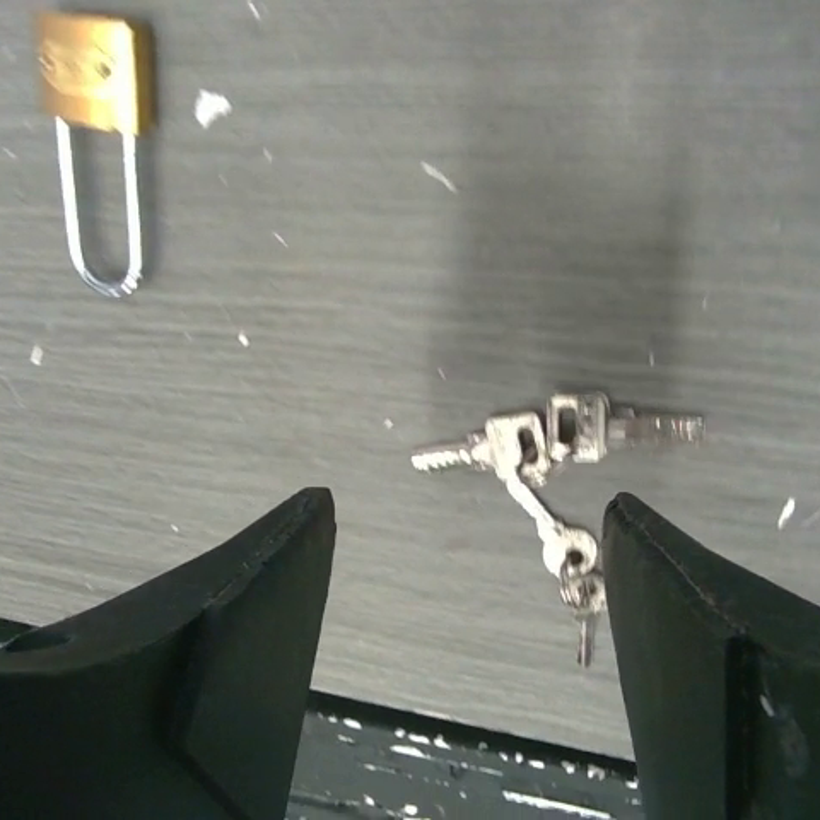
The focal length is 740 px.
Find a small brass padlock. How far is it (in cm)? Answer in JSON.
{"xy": [96, 69], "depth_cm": 18.7}
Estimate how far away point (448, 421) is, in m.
0.209
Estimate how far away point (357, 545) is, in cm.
23.3
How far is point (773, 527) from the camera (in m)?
0.195
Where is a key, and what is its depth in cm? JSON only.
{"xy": [590, 431], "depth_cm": 19.6}
